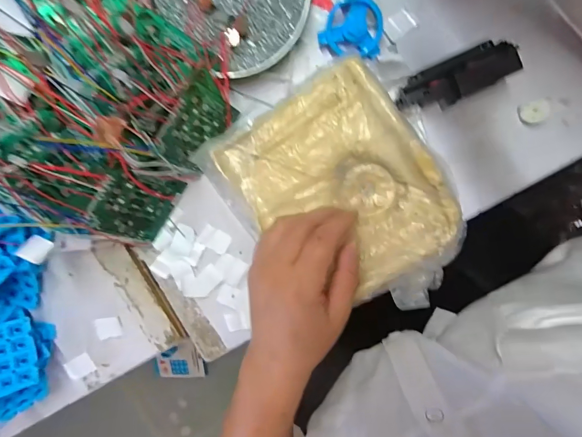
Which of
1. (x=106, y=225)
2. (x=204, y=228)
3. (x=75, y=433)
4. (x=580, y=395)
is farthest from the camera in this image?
(x=75, y=433)

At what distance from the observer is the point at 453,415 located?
0.236m

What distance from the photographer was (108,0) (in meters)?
0.276

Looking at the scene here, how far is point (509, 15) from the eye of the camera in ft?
1.040

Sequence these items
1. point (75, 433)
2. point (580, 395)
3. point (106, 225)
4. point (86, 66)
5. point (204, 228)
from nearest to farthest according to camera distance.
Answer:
point (580, 395), point (86, 66), point (106, 225), point (204, 228), point (75, 433)

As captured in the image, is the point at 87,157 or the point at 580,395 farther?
the point at 87,157

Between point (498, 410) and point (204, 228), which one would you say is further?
point (204, 228)

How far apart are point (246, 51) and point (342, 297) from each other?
0.753 ft

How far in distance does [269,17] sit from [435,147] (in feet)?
0.612

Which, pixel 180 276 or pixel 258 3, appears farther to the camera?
pixel 180 276

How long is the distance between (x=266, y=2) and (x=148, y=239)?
24.0cm

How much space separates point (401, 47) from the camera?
33.0 centimetres

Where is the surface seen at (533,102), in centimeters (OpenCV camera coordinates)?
(21.0, -10.1, 32.4)

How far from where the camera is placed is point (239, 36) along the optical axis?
12.81 inches

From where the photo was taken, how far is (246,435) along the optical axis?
304mm

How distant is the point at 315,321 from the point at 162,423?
1035 mm

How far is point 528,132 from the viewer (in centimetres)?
33.0

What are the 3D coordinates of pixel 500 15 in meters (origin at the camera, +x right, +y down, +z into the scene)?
(0.178, -0.173, 0.317)

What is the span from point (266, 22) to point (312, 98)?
0.270ft

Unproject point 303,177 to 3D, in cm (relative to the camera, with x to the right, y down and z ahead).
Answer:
(1.0, -3.5, 32.0)

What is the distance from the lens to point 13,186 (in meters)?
0.270

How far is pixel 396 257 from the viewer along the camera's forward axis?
1.034 feet

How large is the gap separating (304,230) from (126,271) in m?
0.191
